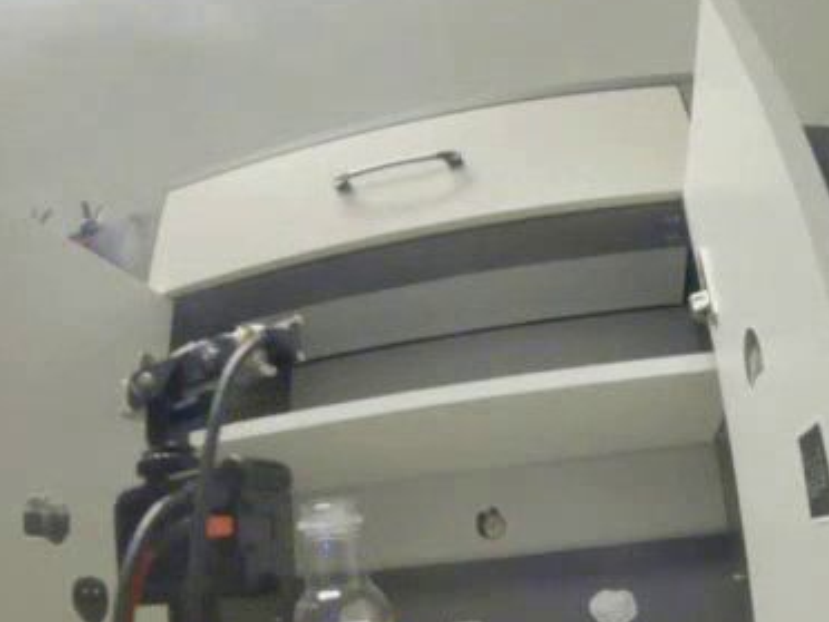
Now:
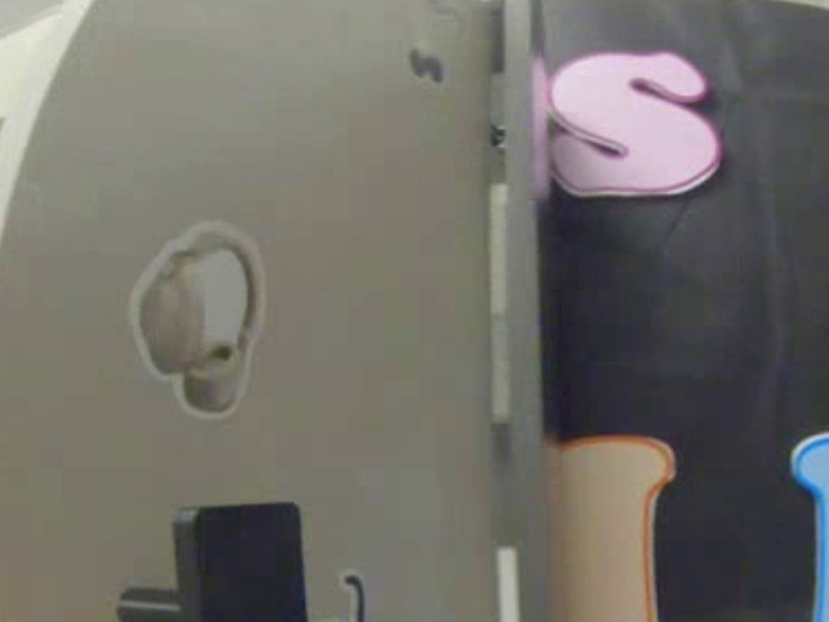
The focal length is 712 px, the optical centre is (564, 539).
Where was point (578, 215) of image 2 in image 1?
hidden
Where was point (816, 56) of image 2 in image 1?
out of view
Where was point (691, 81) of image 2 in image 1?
hidden
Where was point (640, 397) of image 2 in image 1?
hidden
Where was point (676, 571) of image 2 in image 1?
out of view
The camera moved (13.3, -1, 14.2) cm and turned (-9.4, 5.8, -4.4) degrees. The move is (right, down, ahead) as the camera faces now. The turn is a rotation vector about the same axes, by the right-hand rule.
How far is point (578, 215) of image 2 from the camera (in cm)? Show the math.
Match in image 1: hidden, so can't triangulate
Depth ≈ 67.0 cm
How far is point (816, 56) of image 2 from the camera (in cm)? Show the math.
Match in image 1: out of view, so can't triangulate
Depth ≈ 66.9 cm
